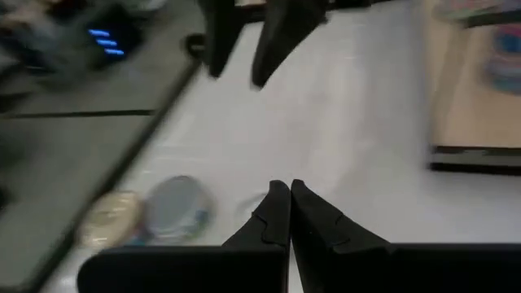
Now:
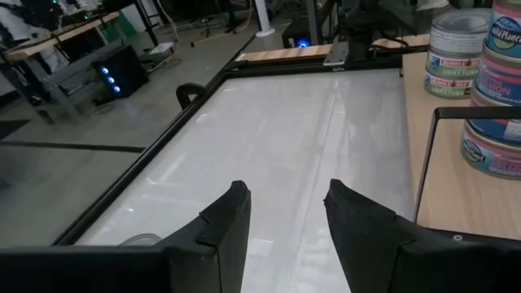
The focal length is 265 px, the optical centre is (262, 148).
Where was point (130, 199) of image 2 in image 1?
[154, 151]
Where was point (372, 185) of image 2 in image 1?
[388, 117]
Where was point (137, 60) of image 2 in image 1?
[128, 18]
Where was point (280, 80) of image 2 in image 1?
hidden
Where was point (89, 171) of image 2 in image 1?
[100, 137]
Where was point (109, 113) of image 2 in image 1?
[109, 78]
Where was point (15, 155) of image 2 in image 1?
[27, 128]
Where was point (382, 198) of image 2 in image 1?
[398, 128]
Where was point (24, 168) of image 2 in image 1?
[38, 139]
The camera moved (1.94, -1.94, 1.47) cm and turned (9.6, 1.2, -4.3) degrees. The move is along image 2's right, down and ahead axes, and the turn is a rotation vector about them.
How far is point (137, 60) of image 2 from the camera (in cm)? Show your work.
In image 1: (128, 18)
Lens distortion: small
With the camera's turn undone = (128, 18) rotated by (-9.6, -1.2, 4.3) degrees = (138, 59)
Parallax in x = 138 − 137 = 1 px, too small to triangulate
Depth ≈ 353.5 cm
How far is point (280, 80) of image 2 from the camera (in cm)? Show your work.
In image 1: hidden, so can't triangulate
Depth ≈ 68.6 cm
